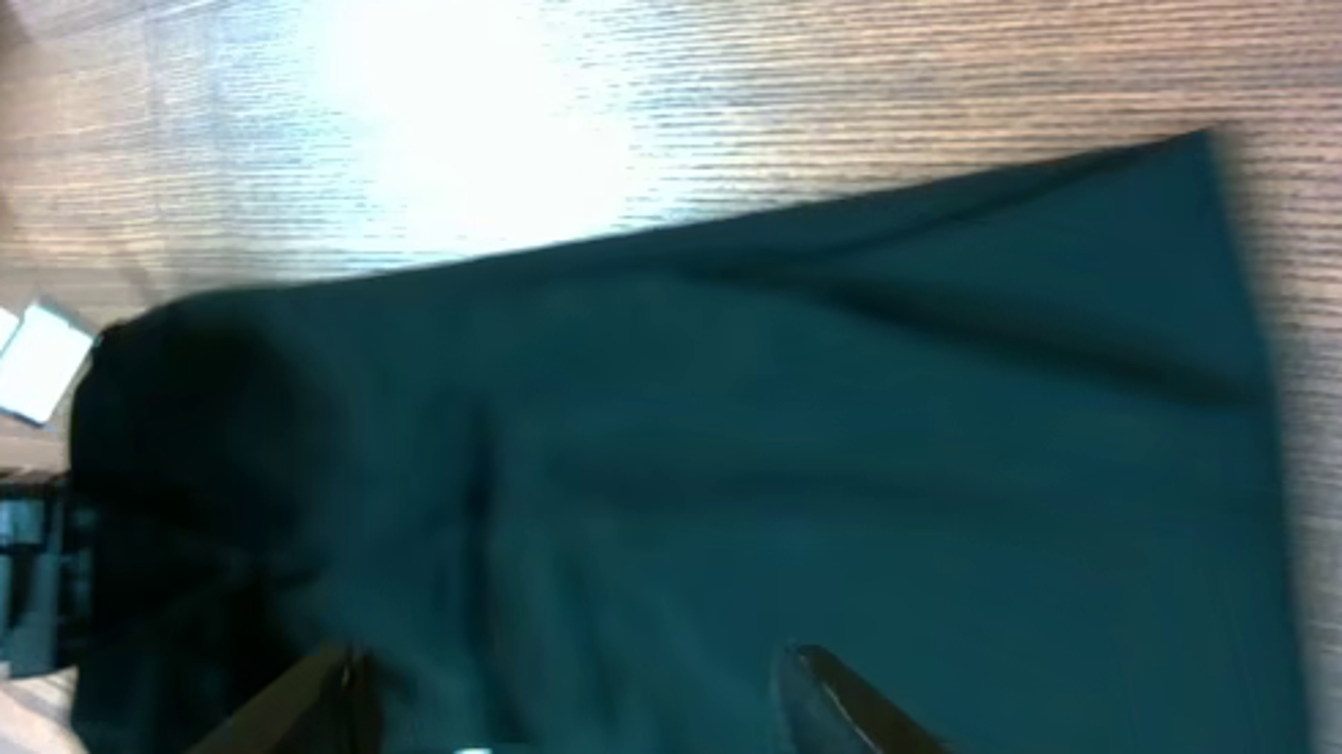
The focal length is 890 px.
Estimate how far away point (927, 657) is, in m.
0.228
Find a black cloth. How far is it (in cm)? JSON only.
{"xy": [865, 427], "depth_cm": 23.0}
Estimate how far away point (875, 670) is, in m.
0.236
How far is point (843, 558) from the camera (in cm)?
23.7
